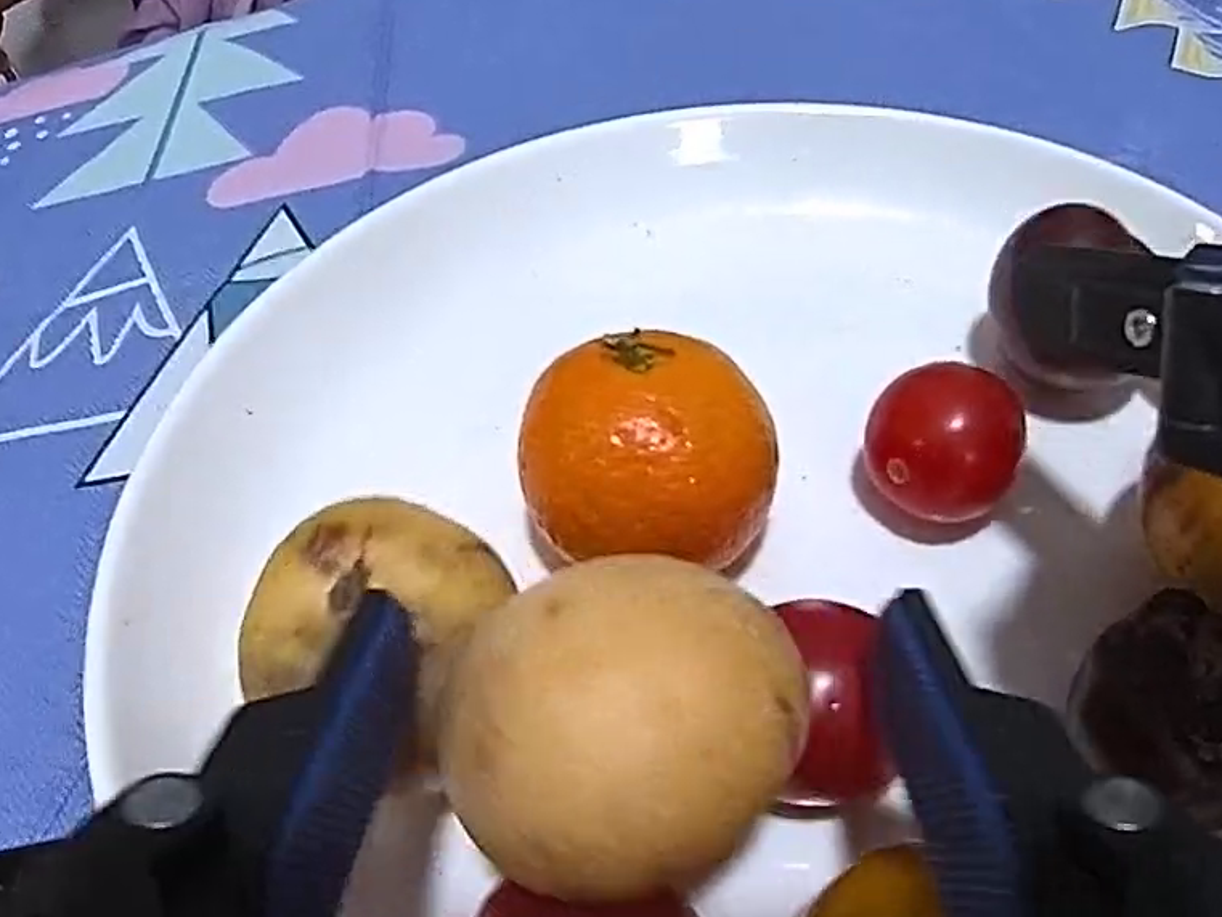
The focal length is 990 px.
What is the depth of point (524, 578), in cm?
18.2
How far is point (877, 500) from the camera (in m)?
0.192
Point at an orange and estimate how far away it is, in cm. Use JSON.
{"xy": [651, 450], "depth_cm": 15.9}
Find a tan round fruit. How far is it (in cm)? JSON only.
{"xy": [623, 712], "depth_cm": 10.0}
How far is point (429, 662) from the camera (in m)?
0.131
